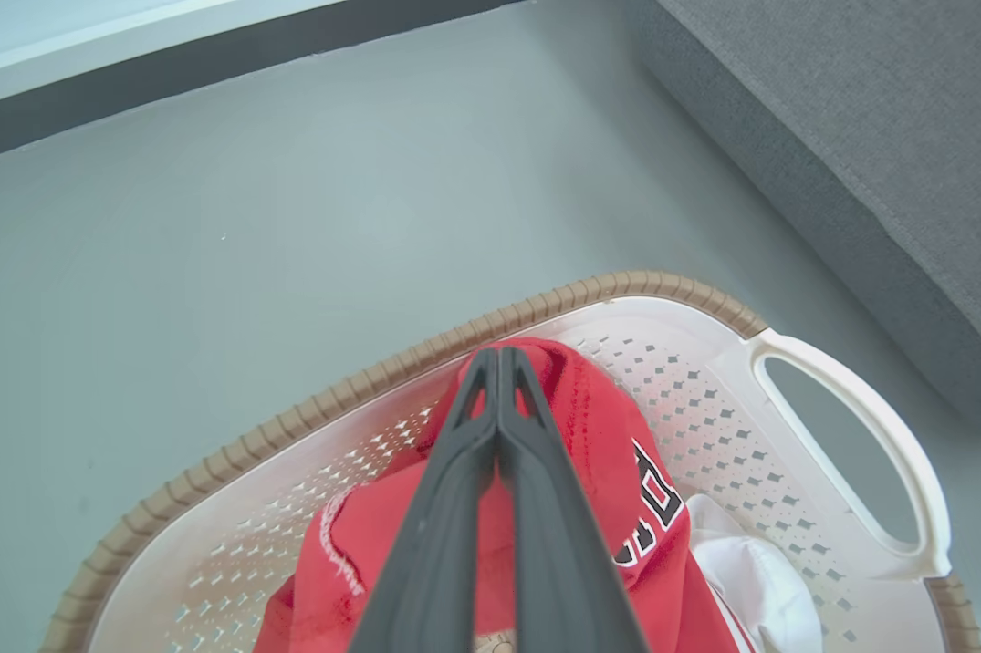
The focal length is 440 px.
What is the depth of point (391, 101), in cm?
41.5
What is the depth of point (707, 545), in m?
0.236
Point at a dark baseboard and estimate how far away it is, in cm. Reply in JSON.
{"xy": [372, 21], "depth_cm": 41.7}
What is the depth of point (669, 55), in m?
0.343
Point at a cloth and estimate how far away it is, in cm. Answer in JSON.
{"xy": [746, 568], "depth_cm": 22.1}
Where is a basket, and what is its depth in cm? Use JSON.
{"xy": [178, 580], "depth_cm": 17.3}
